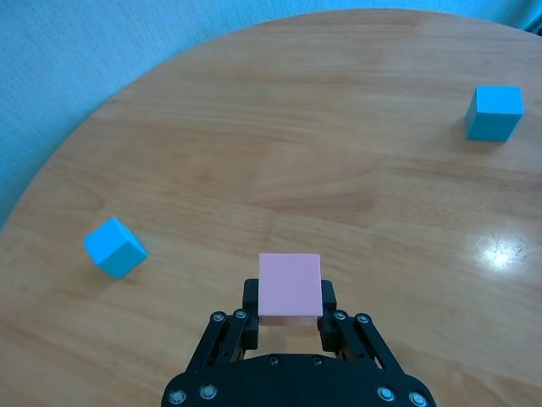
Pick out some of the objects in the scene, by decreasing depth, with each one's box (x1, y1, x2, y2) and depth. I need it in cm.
blue cube: [467, 86, 524, 142], 24.9 cm
blue cube: [84, 218, 148, 279], 24.9 cm

